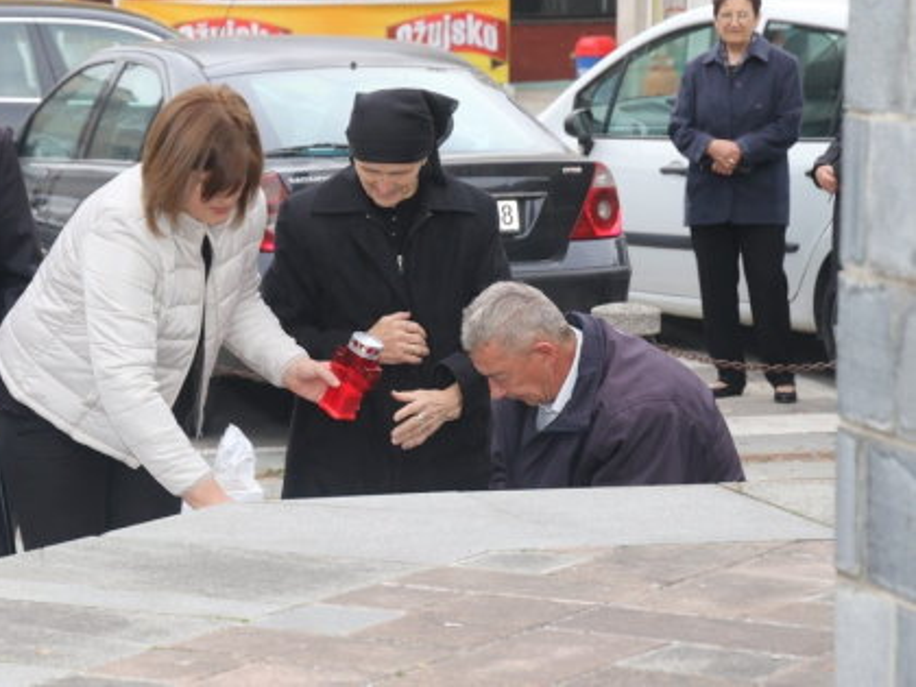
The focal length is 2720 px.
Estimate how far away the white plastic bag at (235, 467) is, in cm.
636.6
